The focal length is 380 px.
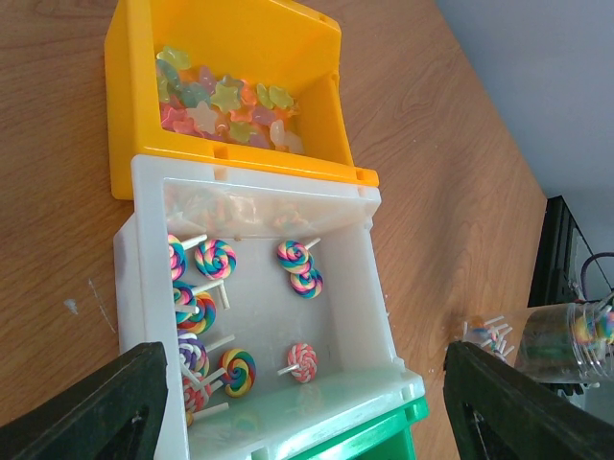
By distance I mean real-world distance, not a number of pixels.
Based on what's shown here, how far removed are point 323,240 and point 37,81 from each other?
0.646 feet

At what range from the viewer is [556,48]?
62.1 cm

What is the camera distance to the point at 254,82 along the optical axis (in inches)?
11.19

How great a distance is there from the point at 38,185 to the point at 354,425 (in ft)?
0.620

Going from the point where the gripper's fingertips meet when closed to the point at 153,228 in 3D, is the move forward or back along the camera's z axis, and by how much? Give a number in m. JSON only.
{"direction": "forward", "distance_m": 0.039}

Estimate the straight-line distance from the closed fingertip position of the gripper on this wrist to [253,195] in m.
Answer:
0.101

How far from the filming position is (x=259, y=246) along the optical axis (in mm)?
252

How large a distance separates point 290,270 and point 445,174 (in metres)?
0.295

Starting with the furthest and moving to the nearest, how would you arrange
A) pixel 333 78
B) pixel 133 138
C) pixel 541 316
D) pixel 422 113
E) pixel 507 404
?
pixel 422 113
pixel 541 316
pixel 333 78
pixel 133 138
pixel 507 404

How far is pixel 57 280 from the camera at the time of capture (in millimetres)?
178

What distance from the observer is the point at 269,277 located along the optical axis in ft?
0.821

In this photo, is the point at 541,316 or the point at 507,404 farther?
the point at 541,316

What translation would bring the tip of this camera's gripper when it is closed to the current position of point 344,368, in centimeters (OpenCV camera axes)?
(2.8, 6.2, 16.9)

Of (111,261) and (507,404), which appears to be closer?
(507,404)

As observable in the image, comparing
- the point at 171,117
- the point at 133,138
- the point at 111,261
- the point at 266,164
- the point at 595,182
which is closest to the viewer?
the point at 133,138

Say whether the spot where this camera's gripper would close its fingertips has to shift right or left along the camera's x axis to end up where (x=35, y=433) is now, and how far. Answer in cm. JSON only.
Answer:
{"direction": "left", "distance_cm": 4.0}

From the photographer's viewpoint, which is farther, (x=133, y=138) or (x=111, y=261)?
(x=111, y=261)

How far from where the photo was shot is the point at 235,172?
0.541 feet

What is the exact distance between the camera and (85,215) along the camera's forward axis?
194mm

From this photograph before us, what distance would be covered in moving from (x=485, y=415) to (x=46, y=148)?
0.723 feet

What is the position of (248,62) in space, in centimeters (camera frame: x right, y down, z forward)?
(-3.9, -12.0, 26.5)

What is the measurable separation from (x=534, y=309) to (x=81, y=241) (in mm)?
361

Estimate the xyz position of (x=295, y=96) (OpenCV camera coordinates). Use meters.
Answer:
(-0.007, -0.111, 0.306)

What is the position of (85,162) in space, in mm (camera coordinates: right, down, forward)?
(-118, -38, 201)

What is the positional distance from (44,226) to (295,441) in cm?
15.3

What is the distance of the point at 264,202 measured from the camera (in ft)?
0.628

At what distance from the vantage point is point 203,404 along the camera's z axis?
0.190 metres
